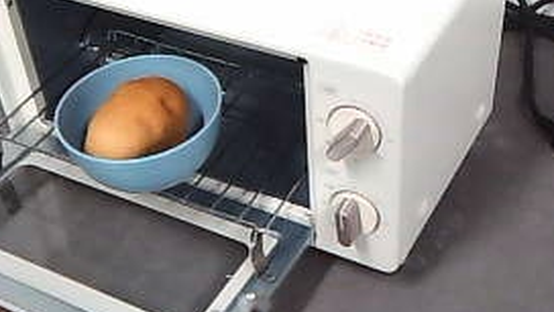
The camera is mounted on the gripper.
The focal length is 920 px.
The width of the blue bowl at <147, 174> is 117mm.
The distance from the camera to the blue bowl at <147, 174> is 641mm.
